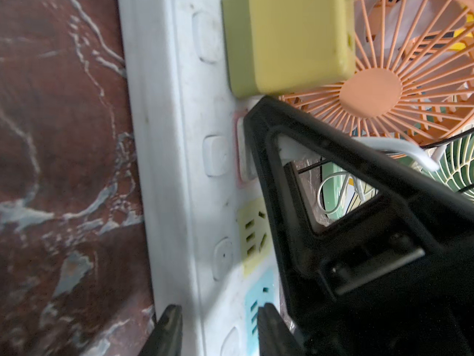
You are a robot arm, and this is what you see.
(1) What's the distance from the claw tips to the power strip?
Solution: 3.9 cm
